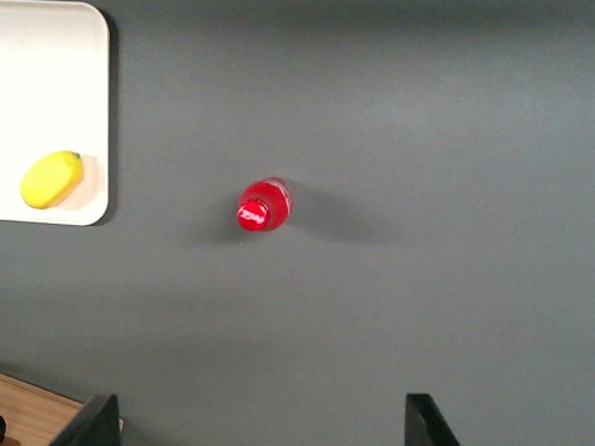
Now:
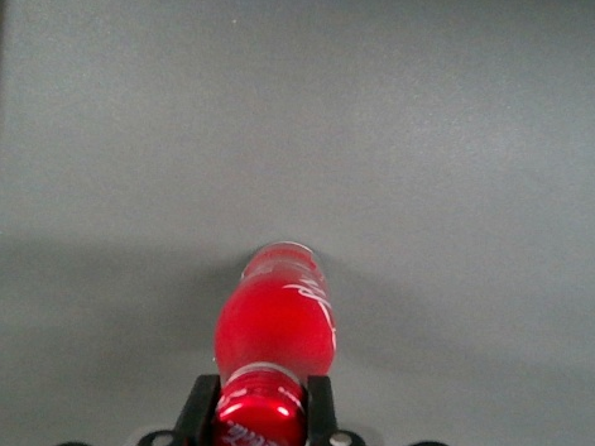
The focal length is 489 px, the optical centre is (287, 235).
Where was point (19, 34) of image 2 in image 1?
[127, 84]
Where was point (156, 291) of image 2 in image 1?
[207, 209]
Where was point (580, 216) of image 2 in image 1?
[427, 146]
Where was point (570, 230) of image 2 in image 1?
[423, 154]
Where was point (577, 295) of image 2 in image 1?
[432, 189]
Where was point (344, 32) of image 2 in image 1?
[290, 64]
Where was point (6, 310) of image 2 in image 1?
[132, 227]
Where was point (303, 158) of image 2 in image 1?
[276, 131]
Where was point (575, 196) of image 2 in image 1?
[423, 135]
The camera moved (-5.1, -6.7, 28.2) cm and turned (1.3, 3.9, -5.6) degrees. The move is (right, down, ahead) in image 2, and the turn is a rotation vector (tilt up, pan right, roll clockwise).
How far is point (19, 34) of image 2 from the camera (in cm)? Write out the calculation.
Same point in image 1: (127, 84)
Lens distortion: small
Corrected for the turn = (127, 84) rotated by (-1.3, -3.9, 5.6) degrees = (106, 76)
Parallax in x = 106 - 19 = 87 px
Pixels from centre = 106 - 287 = -181 px
Depth = (focal length × move right - pixels from centre × move ahead) / parallax = (489 × (-5.1) - (-181) × 28.2) / 87 = (-2493.9 - (-5104.2)) / 87 = 2610.3 / 87 = 30.0 cm
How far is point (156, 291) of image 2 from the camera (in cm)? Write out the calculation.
Same point in image 1: (207, 209)
Lens distortion: small
Corrected for the turn = (207, 209) rotated by (-1.3, -3.9, 5.6) degrees = (175, 210)
Parallax in y = 210 - 291 = -81 px
Pixels from centre = 210 - 235 = -25 px
Depth = (focal length × move down - pixels from centre × move ahead) / parallax = (489 × (-6.7) - (-25) × 28.2) / (-81) = (-3276.3 - (-705)) / (-81) = -2571.3 / (-81) = 31.7 cm
